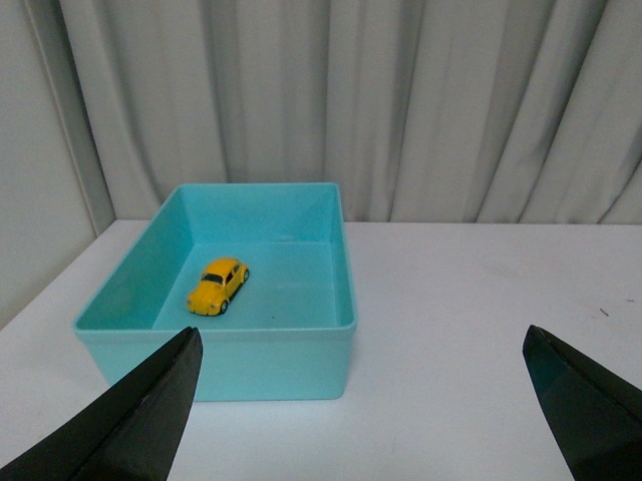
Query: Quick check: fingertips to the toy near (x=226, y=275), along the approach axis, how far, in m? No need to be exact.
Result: approximately 0.33 m
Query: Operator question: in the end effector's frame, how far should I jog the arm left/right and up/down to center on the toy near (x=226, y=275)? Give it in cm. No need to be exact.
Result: left: 12 cm, down: 20 cm
